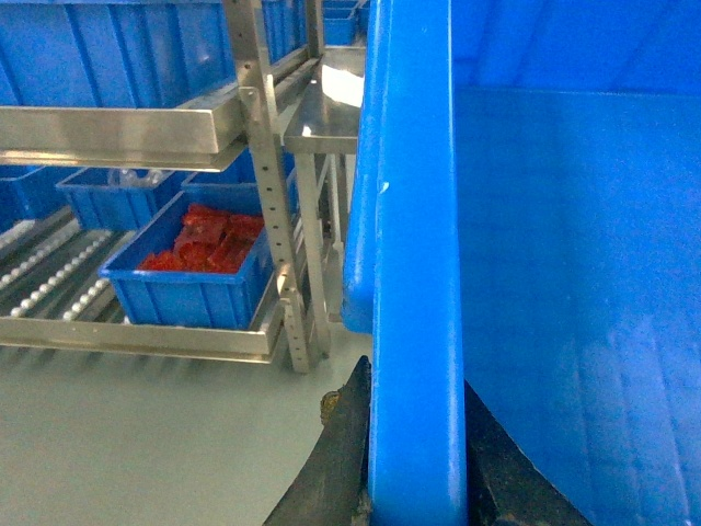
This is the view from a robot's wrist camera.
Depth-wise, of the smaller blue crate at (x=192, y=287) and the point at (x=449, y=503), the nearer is the point at (x=449, y=503).
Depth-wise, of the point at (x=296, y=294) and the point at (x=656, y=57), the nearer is the point at (x=656, y=57).
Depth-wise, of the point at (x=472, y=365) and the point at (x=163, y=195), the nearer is the point at (x=472, y=365).
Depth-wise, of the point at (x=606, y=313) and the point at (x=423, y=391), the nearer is the point at (x=423, y=391).
